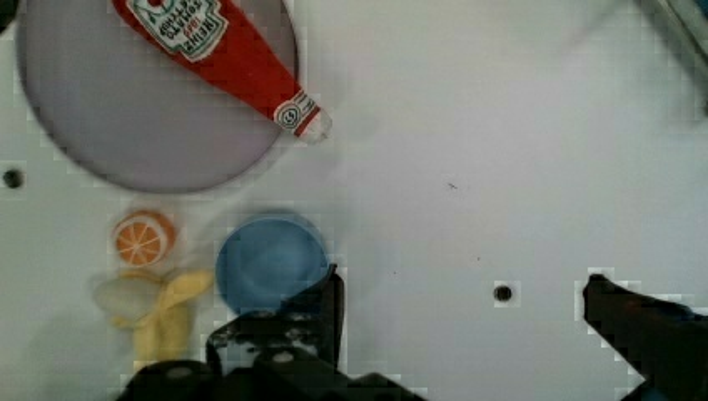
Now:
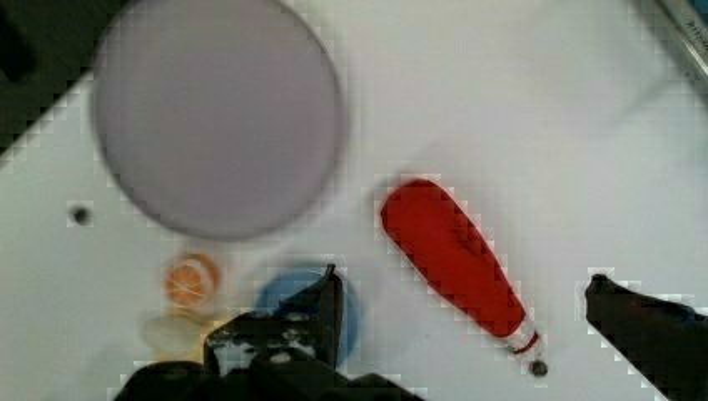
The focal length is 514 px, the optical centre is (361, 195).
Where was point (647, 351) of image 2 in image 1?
on the gripper
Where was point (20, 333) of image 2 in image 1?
out of view
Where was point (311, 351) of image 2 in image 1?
on the gripper
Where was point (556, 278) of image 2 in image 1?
hidden
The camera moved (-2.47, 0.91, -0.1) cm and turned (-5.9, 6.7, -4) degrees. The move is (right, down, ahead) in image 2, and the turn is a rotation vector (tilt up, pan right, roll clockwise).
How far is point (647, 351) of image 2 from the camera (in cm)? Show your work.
In image 1: it moves with the camera, so can't triangulate
Depth ~ 13.6 cm
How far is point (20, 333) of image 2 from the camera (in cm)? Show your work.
In image 1: out of view, so can't triangulate
Depth ~ 47.1 cm
